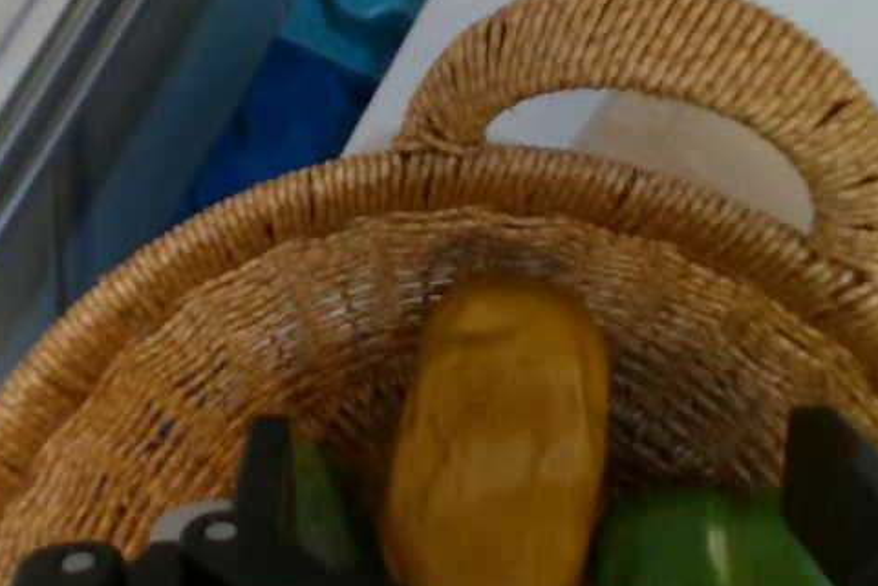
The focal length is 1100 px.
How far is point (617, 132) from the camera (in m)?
0.36
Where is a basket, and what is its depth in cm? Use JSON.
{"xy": [282, 303], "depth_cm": 29.7}
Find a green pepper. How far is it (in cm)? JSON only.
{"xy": [685, 550], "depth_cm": 25.5}
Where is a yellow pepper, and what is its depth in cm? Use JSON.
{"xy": [498, 462], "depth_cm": 25.6}
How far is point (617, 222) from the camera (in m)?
0.27
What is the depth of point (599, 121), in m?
0.36
